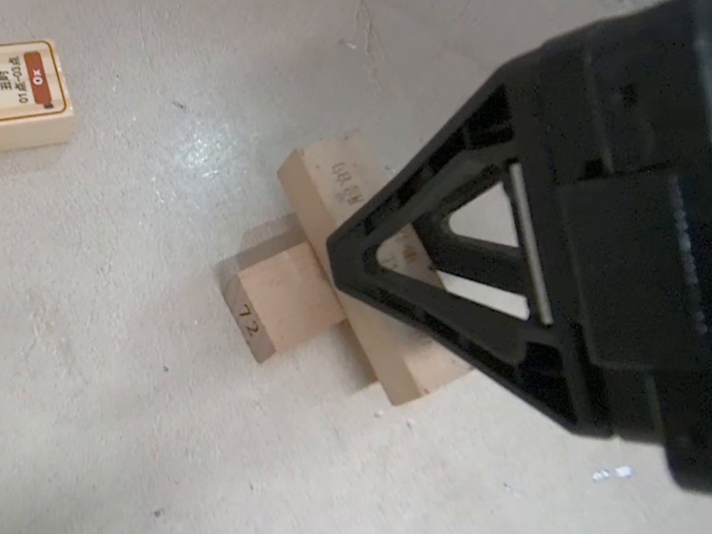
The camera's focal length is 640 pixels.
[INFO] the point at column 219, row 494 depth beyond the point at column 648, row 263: 6.3 cm
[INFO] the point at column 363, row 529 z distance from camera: 19.3 cm
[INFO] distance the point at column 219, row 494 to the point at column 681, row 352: 11.5 cm
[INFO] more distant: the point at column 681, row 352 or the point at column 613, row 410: The point at column 613, row 410
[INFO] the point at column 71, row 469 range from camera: 15.8 cm
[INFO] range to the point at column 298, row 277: 19.7 cm
